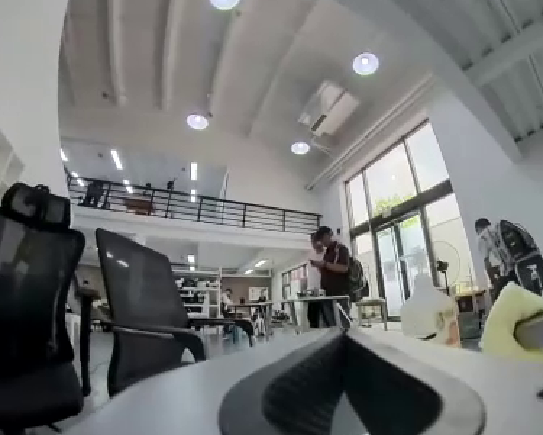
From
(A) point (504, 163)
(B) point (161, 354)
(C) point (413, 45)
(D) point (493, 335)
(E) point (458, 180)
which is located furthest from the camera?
(E) point (458, 180)

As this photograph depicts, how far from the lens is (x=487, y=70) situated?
109.3 centimetres

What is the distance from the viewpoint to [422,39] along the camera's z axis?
102.7cm

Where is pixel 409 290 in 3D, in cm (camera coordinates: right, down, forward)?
(283.4, 160.2, 383.8)

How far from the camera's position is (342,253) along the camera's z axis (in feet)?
8.127

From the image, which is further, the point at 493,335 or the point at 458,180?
the point at 458,180

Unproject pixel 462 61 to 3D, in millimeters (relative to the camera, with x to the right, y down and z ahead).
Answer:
(1622, -1512, 1241)

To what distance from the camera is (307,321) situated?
2.265m

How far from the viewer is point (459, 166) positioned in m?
2.784

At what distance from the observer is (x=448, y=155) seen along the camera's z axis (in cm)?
301.5

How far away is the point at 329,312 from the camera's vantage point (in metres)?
1.987

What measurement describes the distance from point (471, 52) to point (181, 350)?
9.899 feet

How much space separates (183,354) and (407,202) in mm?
4745

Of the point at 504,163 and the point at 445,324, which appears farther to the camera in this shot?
the point at 504,163

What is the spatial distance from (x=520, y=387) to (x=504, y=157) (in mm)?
4037

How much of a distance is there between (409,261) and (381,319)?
10.119ft

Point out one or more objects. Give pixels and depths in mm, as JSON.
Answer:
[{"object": "cloth", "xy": [514, 319], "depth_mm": 100}]

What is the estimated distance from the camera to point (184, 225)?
5.740 metres
